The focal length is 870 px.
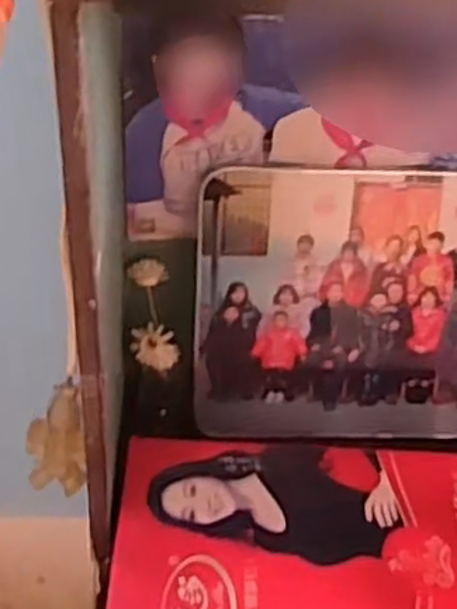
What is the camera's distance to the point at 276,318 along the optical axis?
0.896 metres

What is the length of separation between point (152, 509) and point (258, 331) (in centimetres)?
20.5

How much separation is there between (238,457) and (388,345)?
0.200 m

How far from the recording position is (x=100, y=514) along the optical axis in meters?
0.784

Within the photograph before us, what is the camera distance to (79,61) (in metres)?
0.456

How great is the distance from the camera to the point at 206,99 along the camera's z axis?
773 millimetres

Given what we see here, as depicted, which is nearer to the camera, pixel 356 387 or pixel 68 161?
pixel 68 161

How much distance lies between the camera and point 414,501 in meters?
0.838

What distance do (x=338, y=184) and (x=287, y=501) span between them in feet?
0.983

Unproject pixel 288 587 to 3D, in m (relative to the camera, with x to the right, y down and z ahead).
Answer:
(0.051, 0.234, 0.765)

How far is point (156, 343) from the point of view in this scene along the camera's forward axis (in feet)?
2.988

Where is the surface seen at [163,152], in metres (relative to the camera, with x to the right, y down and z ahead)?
(-0.061, -0.144, 0.809)

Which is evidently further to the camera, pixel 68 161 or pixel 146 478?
pixel 146 478

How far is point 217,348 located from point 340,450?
0.524ft

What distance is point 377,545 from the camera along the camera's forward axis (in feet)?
2.641

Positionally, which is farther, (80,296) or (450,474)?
(450,474)

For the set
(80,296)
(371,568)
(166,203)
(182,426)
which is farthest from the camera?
(182,426)

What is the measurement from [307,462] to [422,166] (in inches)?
12.18

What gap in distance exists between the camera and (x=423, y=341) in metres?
0.922

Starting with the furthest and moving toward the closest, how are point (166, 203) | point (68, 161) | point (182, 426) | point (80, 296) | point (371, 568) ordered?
point (182, 426)
point (166, 203)
point (371, 568)
point (80, 296)
point (68, 161)

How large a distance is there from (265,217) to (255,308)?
0.330 ft

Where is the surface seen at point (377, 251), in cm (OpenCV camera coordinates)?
(15.0, -5.4, 87.2)

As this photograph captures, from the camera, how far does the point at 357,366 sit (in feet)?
3.043
